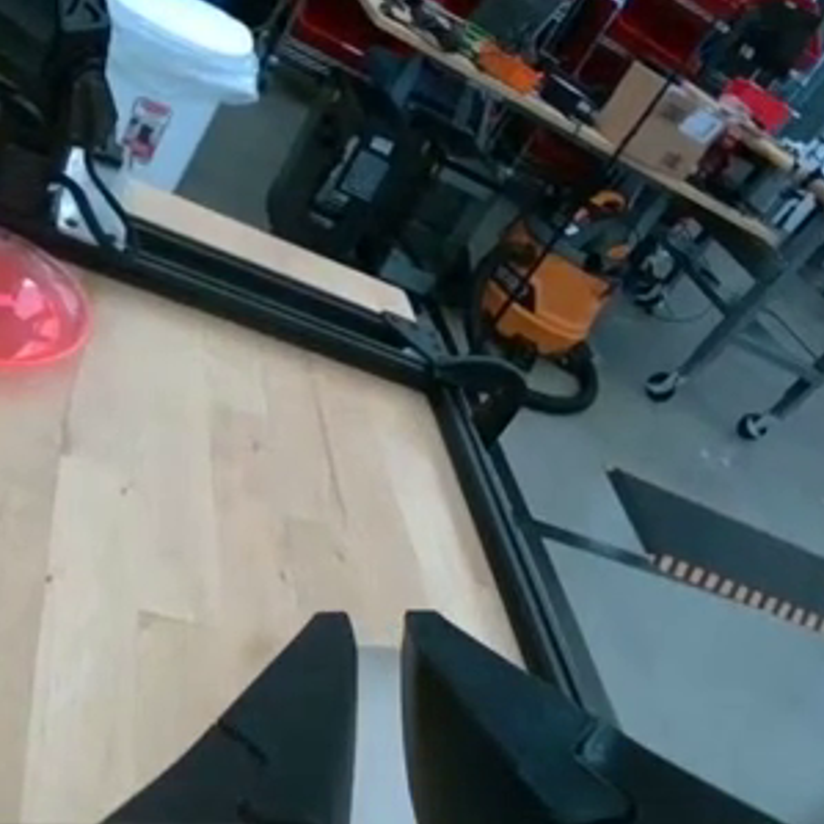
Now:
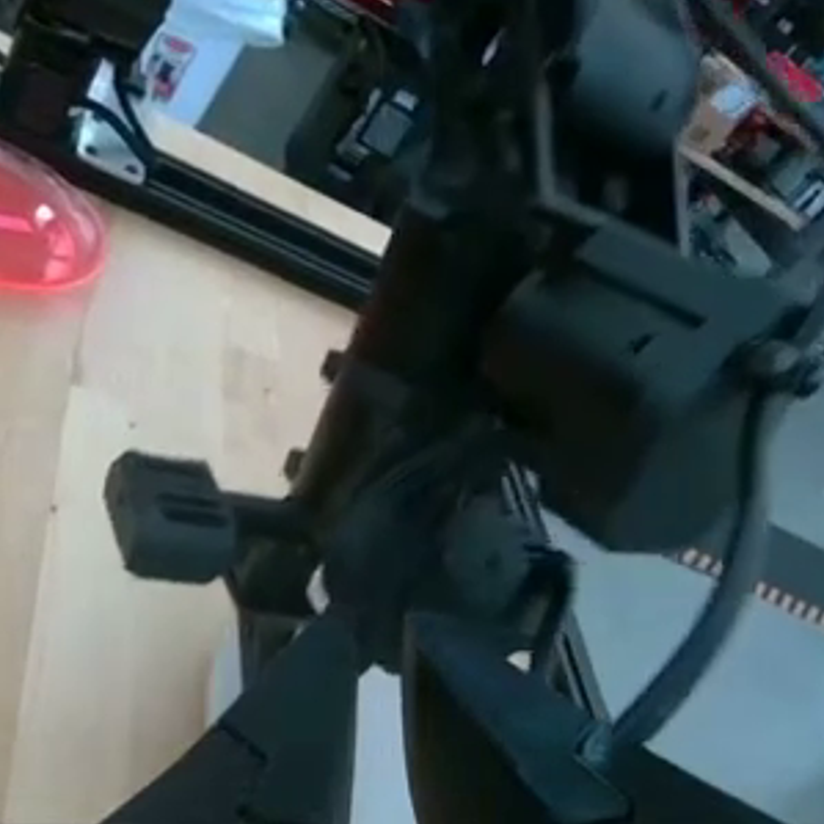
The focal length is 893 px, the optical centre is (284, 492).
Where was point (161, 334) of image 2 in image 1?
[148, 398]
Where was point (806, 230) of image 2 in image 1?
[784, 245]
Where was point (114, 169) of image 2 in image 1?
[94, 239]
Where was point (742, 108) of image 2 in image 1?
[712, 132]
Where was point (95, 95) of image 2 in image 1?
[70, 171]
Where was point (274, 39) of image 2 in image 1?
[248, 96]
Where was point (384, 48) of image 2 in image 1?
[357, 97]
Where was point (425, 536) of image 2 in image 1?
moved
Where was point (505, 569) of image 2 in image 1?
moved
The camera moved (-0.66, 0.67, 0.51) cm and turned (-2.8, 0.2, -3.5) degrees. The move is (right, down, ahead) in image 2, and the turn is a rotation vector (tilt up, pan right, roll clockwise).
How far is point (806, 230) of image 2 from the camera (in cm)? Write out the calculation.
Match in image 1: (784, 245)
Lens distortion: small
Without the rotation = (784, 245) rotated by (2.8, -0.2, 3.5) degrees = (803, 229)
Disparity in x = 803 − 806 = -3 px, too small to triangulate
Depth by eye ≈ 321.9 cm
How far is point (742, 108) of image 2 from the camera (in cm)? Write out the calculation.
Match in image 1: (712, 132)
Lens distortion: small
Without the rotation = (712, 132) rotated by (2.8, -0.2, 3.5) degrees = (740, 108)
Disparity in x = 740 − 742 = -2 px, too small to triangulate
Depth by eye ≈ 283.3 cm
